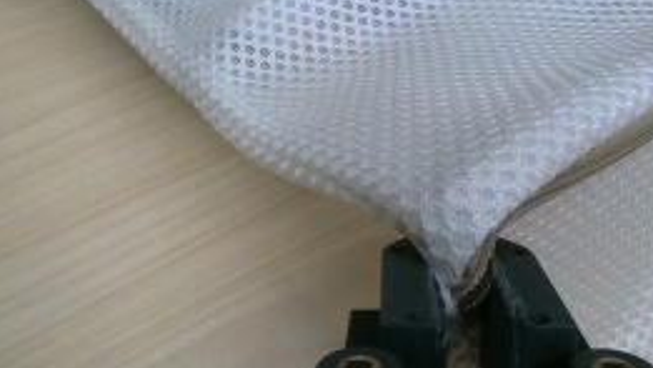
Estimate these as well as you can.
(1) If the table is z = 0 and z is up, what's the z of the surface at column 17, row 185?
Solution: 0.0 centimeters
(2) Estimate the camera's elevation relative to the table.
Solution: 14.1 centimeters
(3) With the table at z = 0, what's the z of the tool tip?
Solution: 4.2 centimeters
